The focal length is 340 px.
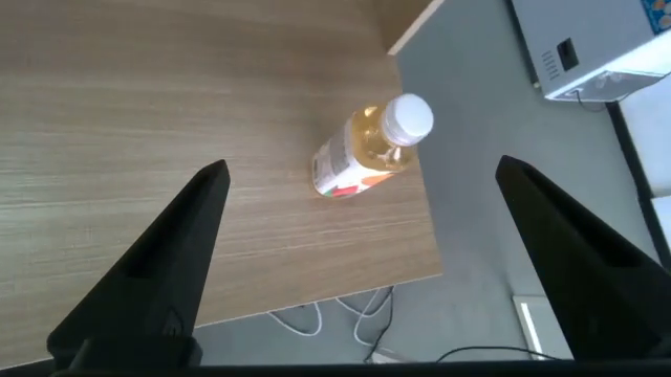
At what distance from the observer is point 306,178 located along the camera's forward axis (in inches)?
16.27

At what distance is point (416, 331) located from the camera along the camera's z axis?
47.93 inches

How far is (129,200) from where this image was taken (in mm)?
332

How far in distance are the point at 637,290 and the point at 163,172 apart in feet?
1.216

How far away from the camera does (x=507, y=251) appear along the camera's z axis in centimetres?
147.7

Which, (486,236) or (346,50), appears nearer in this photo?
(346,50)

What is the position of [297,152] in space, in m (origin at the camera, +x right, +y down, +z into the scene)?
(-0.046, -0.041, 0.417)

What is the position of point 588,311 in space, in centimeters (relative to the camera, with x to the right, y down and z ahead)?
(5.9, 2.9, 7.9)

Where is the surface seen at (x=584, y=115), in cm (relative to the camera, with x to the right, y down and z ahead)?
(143.9, -40.8, 198.0)

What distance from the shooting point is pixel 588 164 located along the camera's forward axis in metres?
1.854

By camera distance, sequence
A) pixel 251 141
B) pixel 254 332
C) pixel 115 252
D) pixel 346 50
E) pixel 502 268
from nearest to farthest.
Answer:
pixel 115 252 → pixel 251 141 → pixel 346 50 → pixel 254 332 → pixel 502 268

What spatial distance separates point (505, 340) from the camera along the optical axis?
135.6 centimetres

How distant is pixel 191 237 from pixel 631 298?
0.327 ft

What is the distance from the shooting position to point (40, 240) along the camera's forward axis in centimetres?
29.6

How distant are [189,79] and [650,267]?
417mm

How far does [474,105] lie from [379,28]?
1280mm

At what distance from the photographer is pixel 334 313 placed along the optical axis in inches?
44.77

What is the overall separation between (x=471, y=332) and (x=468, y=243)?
34.1 cm

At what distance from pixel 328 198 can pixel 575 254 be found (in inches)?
13.45

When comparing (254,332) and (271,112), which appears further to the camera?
(254,332)

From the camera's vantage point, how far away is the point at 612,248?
3.24 inches

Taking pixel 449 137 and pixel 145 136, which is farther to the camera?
pixel 449 137

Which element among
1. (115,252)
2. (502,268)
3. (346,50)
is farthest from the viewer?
(502,268)
